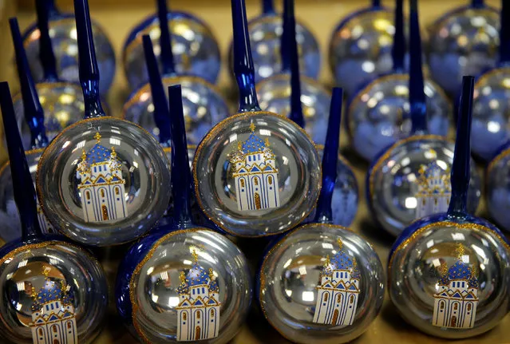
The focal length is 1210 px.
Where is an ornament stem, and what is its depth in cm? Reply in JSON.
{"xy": [462, 150], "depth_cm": 76.1}
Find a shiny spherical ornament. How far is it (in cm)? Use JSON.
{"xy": [121, 182], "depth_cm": 71.7}
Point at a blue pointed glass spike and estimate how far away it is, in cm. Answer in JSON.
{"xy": [179, 161], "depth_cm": 73.8}
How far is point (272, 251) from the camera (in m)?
0.745
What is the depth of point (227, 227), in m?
0.736
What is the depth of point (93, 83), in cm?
75.0
